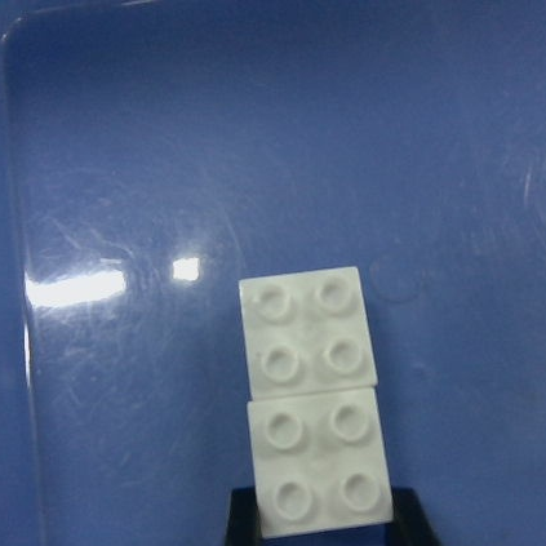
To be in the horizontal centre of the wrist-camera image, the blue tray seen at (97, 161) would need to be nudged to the right.
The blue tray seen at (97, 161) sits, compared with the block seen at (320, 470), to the left in the photo.
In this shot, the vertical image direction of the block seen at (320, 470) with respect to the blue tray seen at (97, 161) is down.
